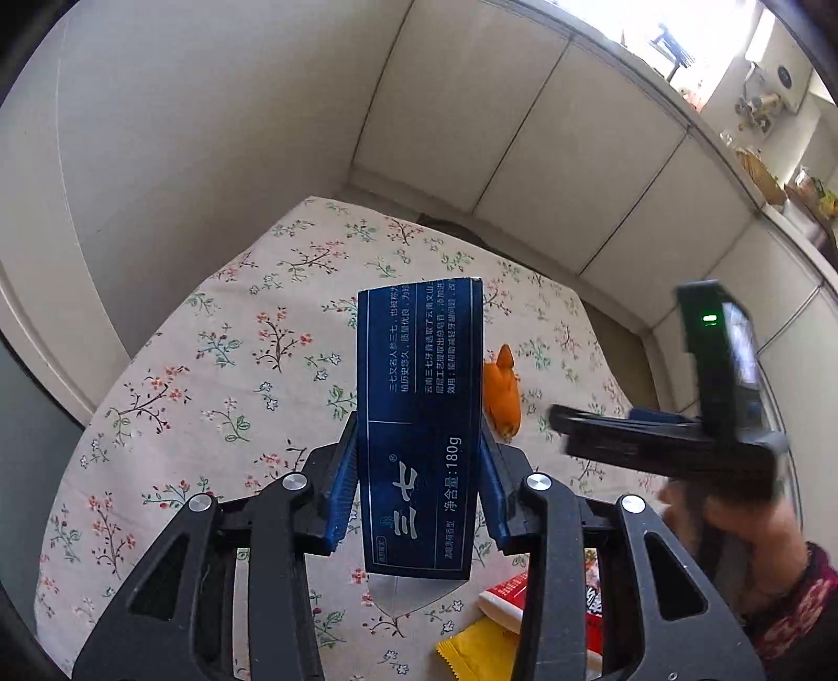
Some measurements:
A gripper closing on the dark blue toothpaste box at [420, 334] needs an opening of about 3.9 cm.
